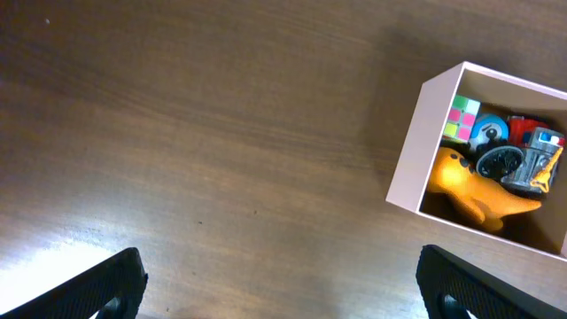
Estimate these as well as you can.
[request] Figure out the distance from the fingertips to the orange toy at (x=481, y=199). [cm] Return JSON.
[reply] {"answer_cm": 37.1}
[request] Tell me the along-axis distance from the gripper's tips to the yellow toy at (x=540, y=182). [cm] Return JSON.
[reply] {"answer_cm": 23.6}
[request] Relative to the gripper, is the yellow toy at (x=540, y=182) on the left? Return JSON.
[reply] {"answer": false}
